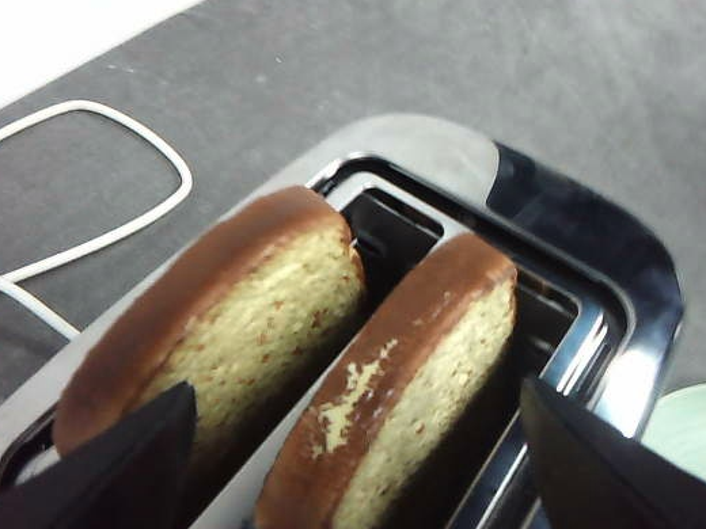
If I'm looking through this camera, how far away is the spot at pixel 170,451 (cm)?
11.0 centimeters
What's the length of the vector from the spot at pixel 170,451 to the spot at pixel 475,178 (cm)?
16.3 centimeters
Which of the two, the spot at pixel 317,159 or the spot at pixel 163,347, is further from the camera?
the spot at pixel 317,159
